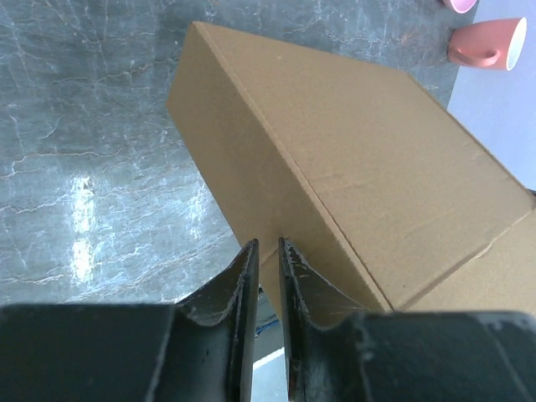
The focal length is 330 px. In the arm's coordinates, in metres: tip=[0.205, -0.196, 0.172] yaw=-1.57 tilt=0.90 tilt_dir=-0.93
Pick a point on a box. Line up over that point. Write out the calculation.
Box: at (321, 150)
Going straight down, the gripper lands at: (269, 242)
Error right in the image ≈ 0.040 m
Error up in the image ≈ 0.035 m
Image right, in the arm's axes = (cos(yaw), sin(yaw)) = (cos(-1.57), sin(-1.57)) = (0.001, -1.000)
Image up, in the arm's axes = (-sin(yaw), cos(yaw)) = (1.000, 0.001)
Move = error right · image right + error up · image up = 0.040 · (0.001, -1.000) + 0.035 · (1.000, 0.001) = (0.035, -0.040) m
Goal = tip + move = (0.205, -0.196) + (0.035, -0.040) = (0.240, -0.236) m
Length of the move = √(0.035² + (-0.040)²) = 0.053 m
Lined up before the move (within 0.02 m)? 0.053 ≥ 0.02, so no
